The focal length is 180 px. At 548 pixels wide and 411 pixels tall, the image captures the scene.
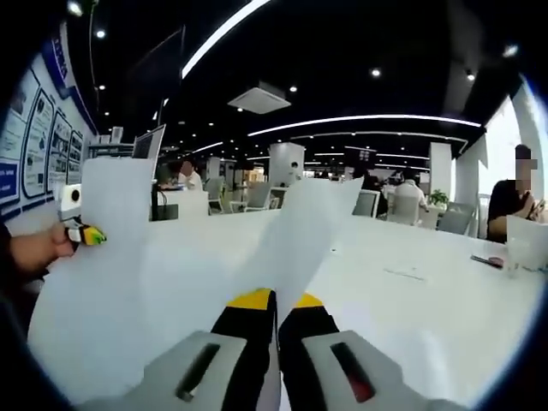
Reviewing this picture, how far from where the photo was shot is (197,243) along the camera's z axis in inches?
16.02

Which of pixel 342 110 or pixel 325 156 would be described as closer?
pixel 342 110

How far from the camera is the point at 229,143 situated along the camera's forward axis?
5.275 m

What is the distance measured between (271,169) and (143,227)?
567.5 centimetres

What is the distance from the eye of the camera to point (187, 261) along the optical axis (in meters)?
0.305

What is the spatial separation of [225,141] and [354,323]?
565.2 cm

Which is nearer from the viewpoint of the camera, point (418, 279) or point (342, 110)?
point (418, 279)

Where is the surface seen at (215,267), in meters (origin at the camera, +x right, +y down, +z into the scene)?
(-0.106, 0.107, 0.299)

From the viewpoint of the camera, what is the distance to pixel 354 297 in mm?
219

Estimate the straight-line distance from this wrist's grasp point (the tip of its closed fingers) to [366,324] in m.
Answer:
0.131

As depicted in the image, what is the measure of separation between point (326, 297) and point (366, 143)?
20.716ft

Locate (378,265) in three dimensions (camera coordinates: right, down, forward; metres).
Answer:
(0.221, 0.121, 0.321)

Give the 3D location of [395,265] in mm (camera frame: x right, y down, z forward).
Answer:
(260, 125, 310)

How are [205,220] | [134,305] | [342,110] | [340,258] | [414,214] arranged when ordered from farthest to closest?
[342,110], [414,214], [205,220], [340,258], [134,305]

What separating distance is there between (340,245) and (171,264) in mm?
402

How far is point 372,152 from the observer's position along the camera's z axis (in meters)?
2.618

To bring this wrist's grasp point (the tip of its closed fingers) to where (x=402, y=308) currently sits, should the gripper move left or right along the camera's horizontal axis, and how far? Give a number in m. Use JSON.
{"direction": "right", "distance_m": 0.165}

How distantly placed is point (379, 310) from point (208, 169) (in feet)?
19.974

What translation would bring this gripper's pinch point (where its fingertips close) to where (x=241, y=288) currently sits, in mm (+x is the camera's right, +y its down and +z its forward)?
(-59, 63, 115)

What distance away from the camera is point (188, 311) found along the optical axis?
0.173 meters

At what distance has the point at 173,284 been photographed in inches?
8.75

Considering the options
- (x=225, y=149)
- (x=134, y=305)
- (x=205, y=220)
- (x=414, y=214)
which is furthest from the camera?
(x=225, y=149)

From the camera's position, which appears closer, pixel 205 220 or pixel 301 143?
pixel 205 220

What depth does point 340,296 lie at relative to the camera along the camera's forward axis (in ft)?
0.736

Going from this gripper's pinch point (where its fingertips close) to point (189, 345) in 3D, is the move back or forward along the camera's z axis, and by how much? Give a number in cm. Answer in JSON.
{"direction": "back", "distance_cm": 8.2}

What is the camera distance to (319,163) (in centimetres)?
564.5

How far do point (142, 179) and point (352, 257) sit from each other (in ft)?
1.396
